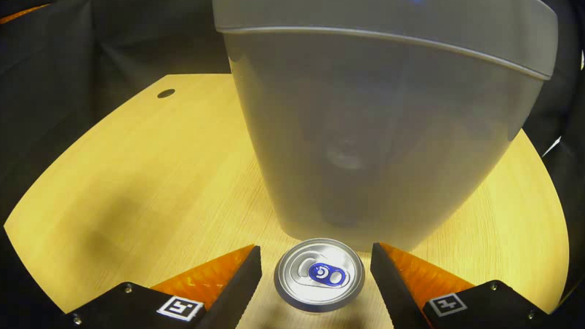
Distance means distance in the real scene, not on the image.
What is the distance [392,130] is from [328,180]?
5.4cm

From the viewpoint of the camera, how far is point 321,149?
0.117 m

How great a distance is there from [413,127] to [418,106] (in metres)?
0.013

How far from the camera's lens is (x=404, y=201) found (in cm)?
13.7

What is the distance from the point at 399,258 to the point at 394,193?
4.6 cm

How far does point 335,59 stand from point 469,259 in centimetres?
29.5

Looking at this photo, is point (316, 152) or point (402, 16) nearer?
point (402, 16)

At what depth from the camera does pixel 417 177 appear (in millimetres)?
116

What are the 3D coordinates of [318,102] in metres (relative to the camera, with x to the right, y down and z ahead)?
(0.011, -0.029, 0.095)

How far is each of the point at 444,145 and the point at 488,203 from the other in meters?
0.290

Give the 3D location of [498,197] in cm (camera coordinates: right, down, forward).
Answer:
(32.6, 6.8, 26.3)

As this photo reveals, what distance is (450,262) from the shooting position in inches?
8.08

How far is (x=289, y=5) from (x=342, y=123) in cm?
6.1

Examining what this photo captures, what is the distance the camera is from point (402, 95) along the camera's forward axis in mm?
80

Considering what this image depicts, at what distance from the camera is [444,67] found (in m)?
0.065

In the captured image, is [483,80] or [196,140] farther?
[196,140]

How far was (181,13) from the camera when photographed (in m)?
0.454

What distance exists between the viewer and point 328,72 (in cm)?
8.2

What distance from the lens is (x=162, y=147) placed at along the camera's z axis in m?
0.387

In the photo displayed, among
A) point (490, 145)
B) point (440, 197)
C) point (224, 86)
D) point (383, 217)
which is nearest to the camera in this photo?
point (490, 145)

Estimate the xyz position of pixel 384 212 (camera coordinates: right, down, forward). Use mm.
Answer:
(64, 39, 152)

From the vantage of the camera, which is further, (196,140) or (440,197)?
(196,140)

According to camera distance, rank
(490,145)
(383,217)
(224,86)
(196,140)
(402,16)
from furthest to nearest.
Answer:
(224,86), (196,140), (383,217), (490,145), (402,16)
